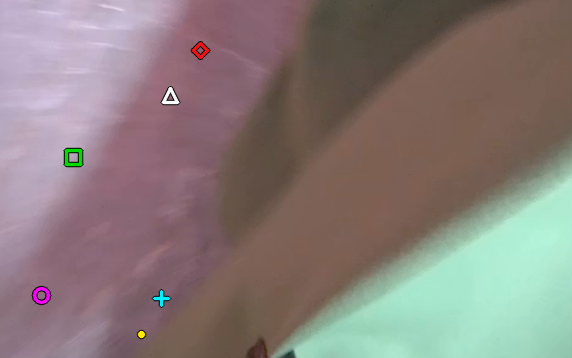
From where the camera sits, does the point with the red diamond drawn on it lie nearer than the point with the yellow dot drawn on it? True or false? False
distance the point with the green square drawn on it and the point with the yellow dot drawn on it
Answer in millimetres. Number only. 86
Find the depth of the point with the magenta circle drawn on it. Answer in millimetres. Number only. 190
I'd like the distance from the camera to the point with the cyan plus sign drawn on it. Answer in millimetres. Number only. 195
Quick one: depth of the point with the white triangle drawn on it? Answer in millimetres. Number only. 215
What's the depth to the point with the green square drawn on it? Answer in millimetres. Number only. 204
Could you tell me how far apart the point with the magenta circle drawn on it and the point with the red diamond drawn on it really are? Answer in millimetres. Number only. 135
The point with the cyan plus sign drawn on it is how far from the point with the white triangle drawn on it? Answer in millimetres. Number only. 94
